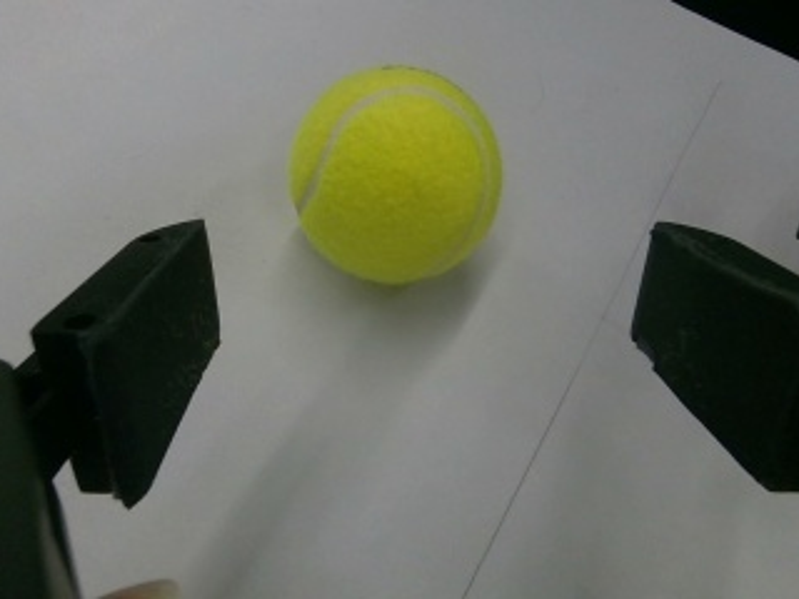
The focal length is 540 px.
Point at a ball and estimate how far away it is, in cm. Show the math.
Location: (400, 175)
Opposite edges: (394, 66), (394, 283)
Apparent span = 283 - 66 = 217 px
True span ≈ 6.2 cm
Distance from the camera = focal length · true span / apparent span = 540 · 6.2 / 217 = 15.4 cm
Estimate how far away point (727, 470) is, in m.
0.177
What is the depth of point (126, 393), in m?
0.073
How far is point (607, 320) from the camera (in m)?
0.200
